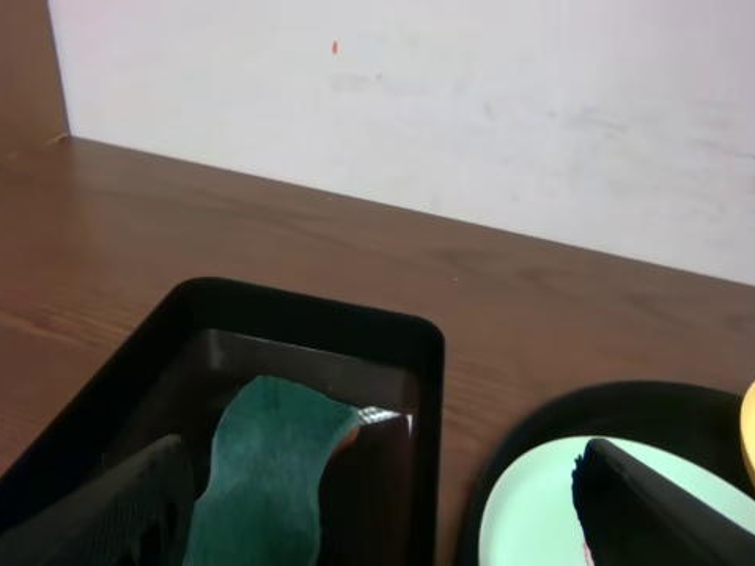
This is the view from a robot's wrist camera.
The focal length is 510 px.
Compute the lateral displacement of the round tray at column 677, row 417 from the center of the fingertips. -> Estimate: 20.6 centimetres right.
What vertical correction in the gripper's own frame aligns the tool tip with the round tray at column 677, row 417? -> It's 17.0 centimetres down in the gripper's frame.
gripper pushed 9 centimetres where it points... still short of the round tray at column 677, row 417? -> yes
